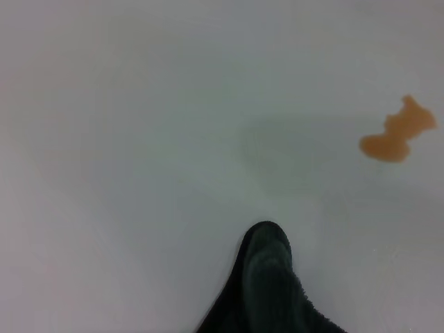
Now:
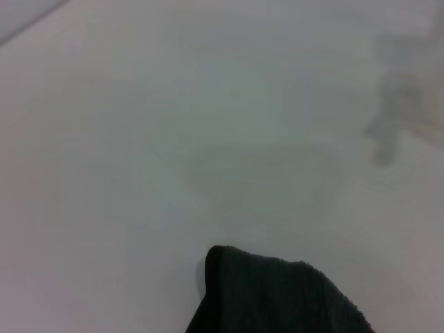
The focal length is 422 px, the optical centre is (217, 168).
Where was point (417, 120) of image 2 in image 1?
out of view
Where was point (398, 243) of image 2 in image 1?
out of view
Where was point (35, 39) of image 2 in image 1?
out of view
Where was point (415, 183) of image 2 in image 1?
out of view
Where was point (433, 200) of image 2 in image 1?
out of view
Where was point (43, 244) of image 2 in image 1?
[180, 33]
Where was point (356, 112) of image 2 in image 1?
out of view
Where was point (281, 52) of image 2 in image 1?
out of view
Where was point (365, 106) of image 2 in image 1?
out of view
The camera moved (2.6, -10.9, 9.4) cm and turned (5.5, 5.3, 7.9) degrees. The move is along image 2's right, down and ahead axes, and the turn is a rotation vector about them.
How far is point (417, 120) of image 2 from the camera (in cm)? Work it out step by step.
Match in image 1: out of view, so can't triangulate
Depth ≈ 31.6 cm
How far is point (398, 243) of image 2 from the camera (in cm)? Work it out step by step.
Match in image 1: out of view, so can't triangulate
Depth ≈ 25.0 cm
